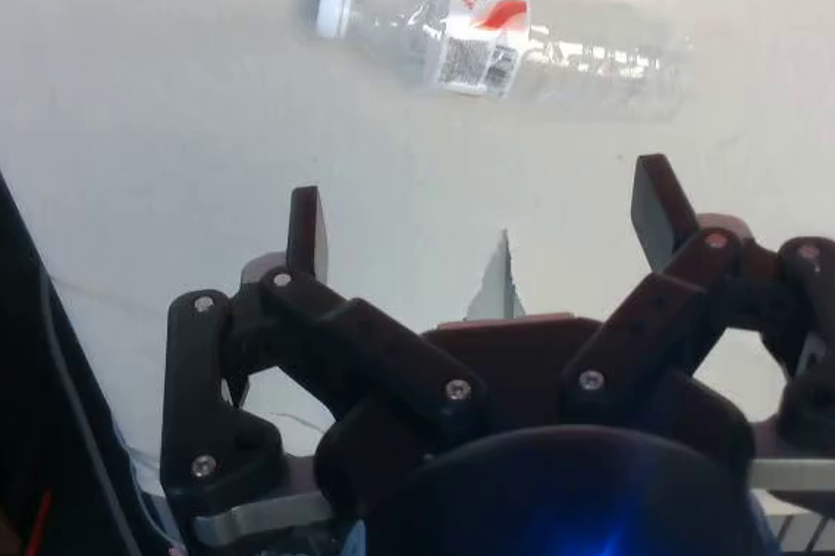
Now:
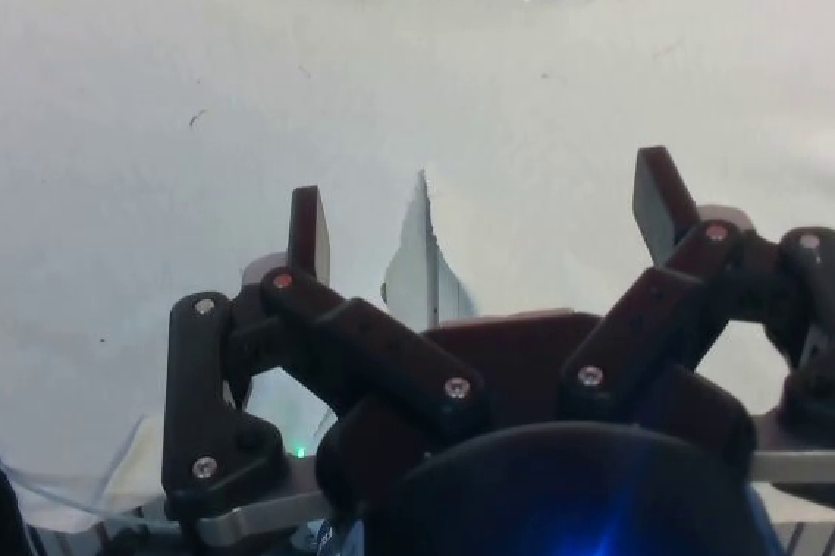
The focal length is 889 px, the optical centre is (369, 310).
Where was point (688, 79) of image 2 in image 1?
[748, 165]
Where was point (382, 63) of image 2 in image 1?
[475, 149]
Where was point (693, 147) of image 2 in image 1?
[748, 218]
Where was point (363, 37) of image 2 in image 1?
[460, 129]
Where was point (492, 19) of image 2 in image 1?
[575, 117]
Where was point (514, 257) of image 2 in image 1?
[581, 300]
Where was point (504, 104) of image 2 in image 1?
[580, 182]
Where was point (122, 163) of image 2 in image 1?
[245, 222]
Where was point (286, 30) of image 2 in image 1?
[394, 123]
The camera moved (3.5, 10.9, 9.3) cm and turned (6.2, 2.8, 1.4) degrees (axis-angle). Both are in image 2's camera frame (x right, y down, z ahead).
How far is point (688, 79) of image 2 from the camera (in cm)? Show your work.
In image 1: (748, 165)
Lens distortion: small
Corrected for the turn = (748, 165) rotated by (-6.2, -2.8, -1.4) degrees = (691, 256)
Parallax in y = 256 - 79 = 177 px
Pixels from centre = 256 - 310 = -54 px
Depth = (focal length · move down - pixels from centre · move ahead) / parallax = (889 · 10.9 - (-54) · 9.3) / 177 = (9690.1 - (-502.2)) / 177 = 10192.3 / 177 = 57.6 cm
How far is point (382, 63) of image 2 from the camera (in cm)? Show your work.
In image 1: (475, 149)
Lens distortion: small
Corrected for the turn = (475, 149) rotated by (-6.2, -2.8, -1.4) degrees = (427, 245)
Parallax in y = 245 - 63 = 182 px
Pixels from centre = 245 - 310 = -65 px
Depth = (focal length · move down - pixels from centre · move ahead) / parallax = (889 · 10.9 - (-65) · 9.3) / 182 = (9690.1 - (-604.5)) / 182 = 10294.6 / 182 = 56.6 cm
